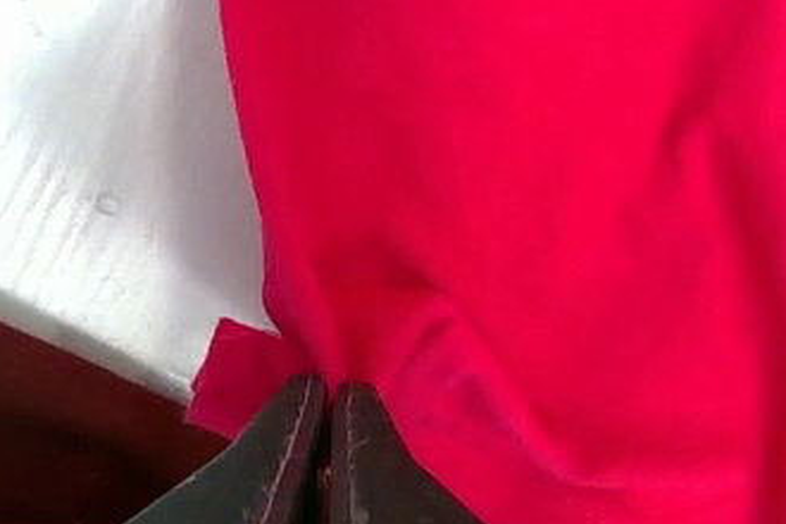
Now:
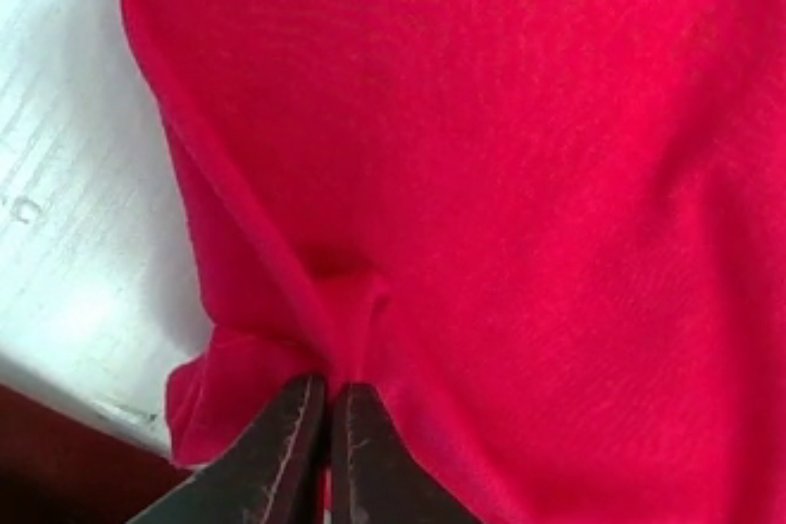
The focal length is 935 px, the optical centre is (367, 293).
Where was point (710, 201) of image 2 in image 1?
[715, 157]
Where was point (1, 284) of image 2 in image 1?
[88, 272]
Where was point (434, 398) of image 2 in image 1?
[479, 356]
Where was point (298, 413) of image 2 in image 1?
on the gripper
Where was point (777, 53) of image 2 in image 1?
[762, 19]
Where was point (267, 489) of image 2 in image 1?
on the gripper
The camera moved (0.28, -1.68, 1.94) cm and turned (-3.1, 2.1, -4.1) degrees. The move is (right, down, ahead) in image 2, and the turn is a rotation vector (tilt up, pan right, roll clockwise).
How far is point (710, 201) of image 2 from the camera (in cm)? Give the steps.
Match in image 1: (715, 157)
Lens distortion: small
Corrected for the turn = (715, 157) rotated by (3.1, -2.1, 4.1) degrees = (690, 131)
Parallax in y = 131 − 201 = -70 px
Pixels from centre = 131 − 293 = -162 px
Depth = (focal length × move down − pixels from centre × move ahead) ÷ parallax = (935 × (-1.68) − (-162) × 1.94) ÷ (-70) = (-1570.8 − (-314.28)) ÷ (-70) = -1256.52 ÷ (-70) = 18.0 cm
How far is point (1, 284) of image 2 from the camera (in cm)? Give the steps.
Match in image 1: (88, 272)
Lens distortion: small
Corrected for the turn = (88, 272) rotated by (3.1, -2.1, 4.1) degrees = (53, 199)
Parallax in y = 199 − 284 = -85 px
Pixels from centre = 199 − 293 = -94 px
Depth = (focal length × move down − pixels from centre × move ahead) ÷ parallax = (935 × (-1.68) − (-94) × 1.94) ÷ (-85) = (-1570.8 − (-182.36)) ÷ (-85) = -1388.44 ÷ (-85) = 16.3 cm
